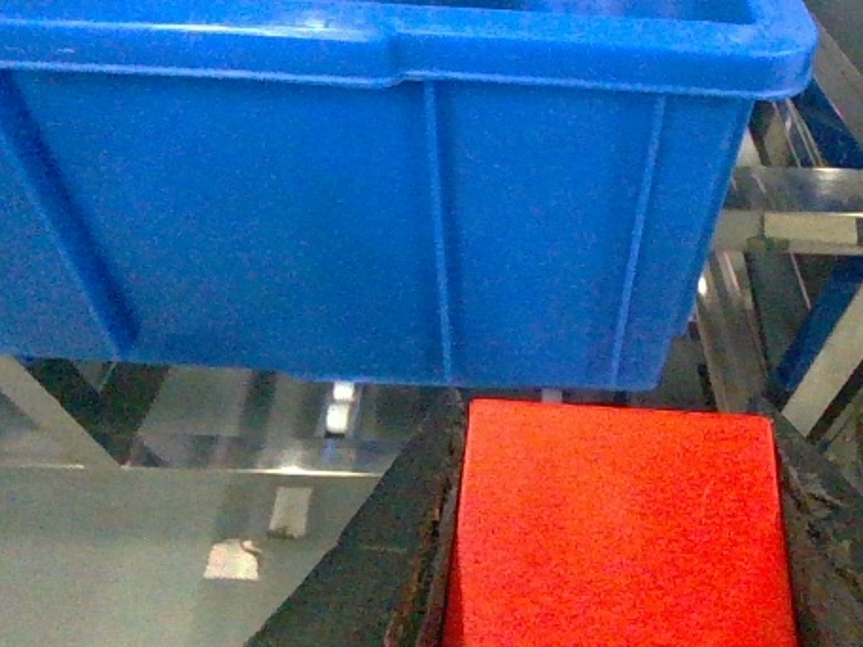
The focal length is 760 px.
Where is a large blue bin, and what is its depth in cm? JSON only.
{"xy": [330, 76], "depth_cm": 20.4}
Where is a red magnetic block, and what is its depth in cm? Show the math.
Position in the image: (619, 545)
Edge pixels: (457, 542), (784, 542)
Size in the image = 784 − 457 = 327 px
True size ≈ 3.4 cm
Depth = focal length × true size / size in the image = 760 × 3.4 / 327 = 7.9 cm
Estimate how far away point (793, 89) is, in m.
0.212
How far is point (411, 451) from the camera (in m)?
0.080
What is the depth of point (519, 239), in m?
0.263
